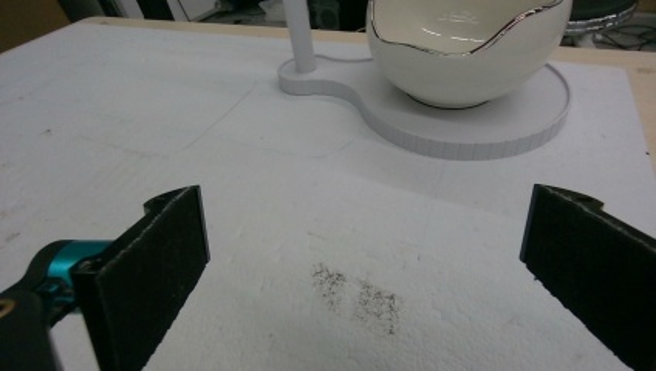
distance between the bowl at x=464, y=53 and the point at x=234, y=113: 20.6 centimeters.
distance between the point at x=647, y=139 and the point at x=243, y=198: 28.7 centimeters.
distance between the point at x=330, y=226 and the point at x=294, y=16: 19.9 centimeters.
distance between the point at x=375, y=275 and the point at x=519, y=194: 11.0 centimeters.
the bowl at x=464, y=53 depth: 20.4 centimeters.
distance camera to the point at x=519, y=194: 21.4 centimeters.
